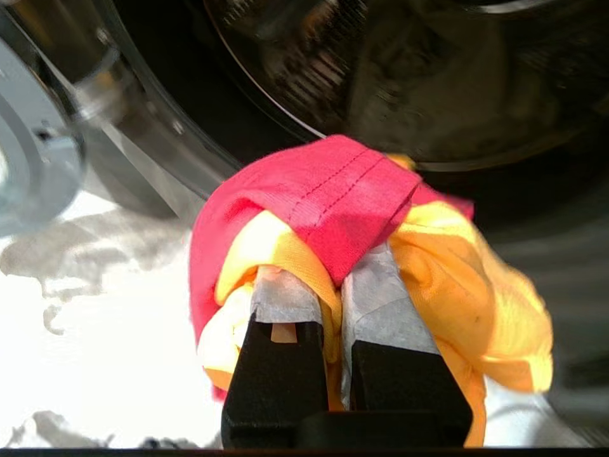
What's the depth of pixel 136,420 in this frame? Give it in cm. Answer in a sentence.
From where the picture was taken, pixel 136,420 is about 72.3 cm away.
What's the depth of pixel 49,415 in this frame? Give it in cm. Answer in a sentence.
From where the picture was taken, pixel 49,415 is about 73.8 cm away.
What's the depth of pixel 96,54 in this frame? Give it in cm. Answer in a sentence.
From where the picture was taken, pixel 96,54 is about 36.9 cm away.
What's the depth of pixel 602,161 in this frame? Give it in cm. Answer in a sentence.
From where the picture was taken, pixel 602,161 is about 28.2 cm away.
